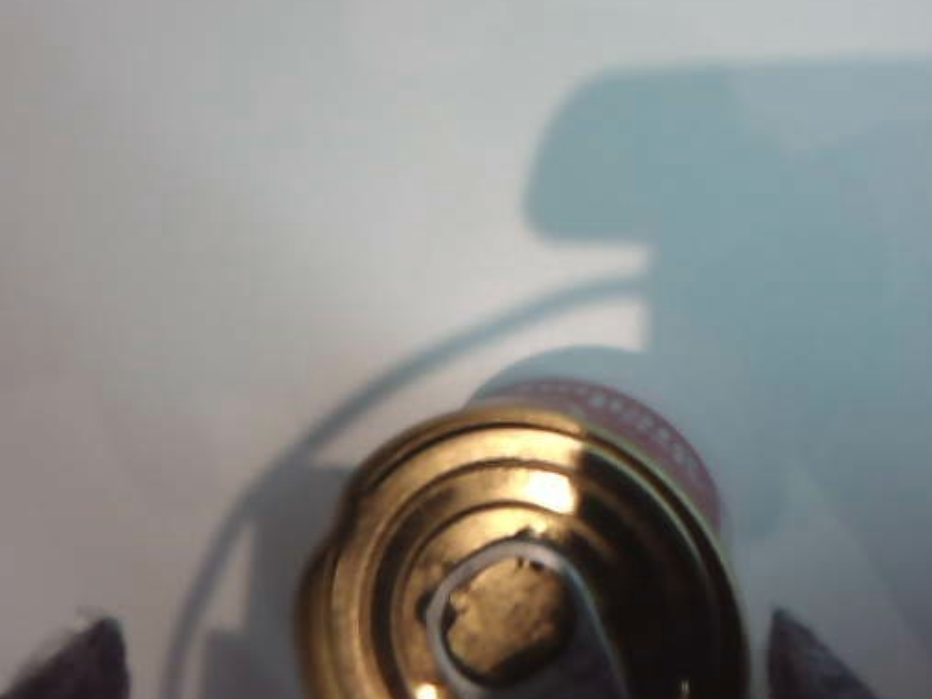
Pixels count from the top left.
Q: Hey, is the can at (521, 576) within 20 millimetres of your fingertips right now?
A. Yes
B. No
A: A.
